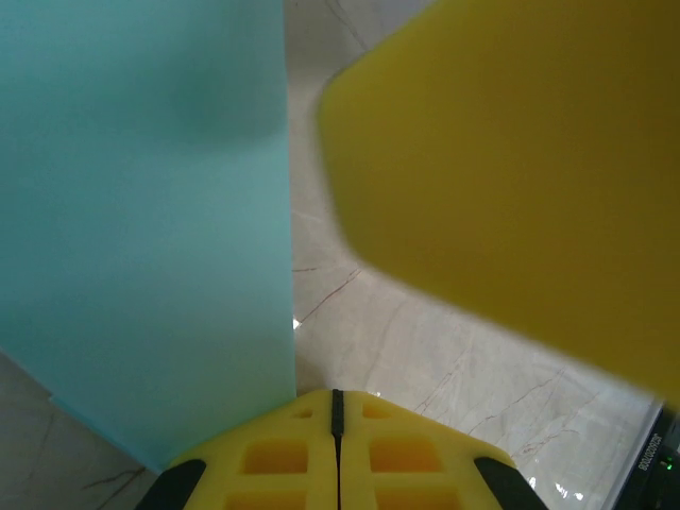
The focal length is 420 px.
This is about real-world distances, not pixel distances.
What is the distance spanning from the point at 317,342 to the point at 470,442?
36 millimetres

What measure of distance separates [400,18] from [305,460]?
90 millimetres

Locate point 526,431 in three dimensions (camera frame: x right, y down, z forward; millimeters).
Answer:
(82, 75, 176)

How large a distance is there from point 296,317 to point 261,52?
0.161ft

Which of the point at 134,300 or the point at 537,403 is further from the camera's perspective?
the point at 537,403

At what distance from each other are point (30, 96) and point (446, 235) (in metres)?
0.054

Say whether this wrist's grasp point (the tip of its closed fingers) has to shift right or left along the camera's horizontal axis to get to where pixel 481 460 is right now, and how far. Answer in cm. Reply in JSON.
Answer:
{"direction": "right", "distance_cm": 2.1}

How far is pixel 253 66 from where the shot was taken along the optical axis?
70 mm

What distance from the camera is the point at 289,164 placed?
0.078m

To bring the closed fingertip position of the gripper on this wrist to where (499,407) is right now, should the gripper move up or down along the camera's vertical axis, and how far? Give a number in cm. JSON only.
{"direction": "down", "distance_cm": 2.1}

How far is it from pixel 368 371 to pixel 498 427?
86 mm

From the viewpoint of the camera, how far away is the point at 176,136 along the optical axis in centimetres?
6.3

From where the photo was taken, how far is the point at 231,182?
0.070 meters

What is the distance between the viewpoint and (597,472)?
268 mm

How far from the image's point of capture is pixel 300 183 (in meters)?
0.080

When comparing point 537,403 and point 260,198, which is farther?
point 537,403

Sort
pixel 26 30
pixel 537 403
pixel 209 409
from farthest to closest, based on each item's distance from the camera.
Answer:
pixel 537 403
pixel 209 409
pixel 26 30

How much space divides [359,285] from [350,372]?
2.1cm

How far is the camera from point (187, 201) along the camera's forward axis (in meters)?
0.066

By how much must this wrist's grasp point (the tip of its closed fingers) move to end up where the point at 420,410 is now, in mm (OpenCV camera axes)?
(24, 9, 27)

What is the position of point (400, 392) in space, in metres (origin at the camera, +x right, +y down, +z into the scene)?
(0.018, 0.037, 0.112)

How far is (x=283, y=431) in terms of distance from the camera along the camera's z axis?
70 mm

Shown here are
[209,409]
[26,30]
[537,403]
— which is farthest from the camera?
[537,403]

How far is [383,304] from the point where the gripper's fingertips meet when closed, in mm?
27

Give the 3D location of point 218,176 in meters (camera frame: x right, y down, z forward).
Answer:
(-0.019, -0.013, 0.069)

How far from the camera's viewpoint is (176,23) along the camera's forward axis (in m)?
0.061

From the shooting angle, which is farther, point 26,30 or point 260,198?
point 260,198
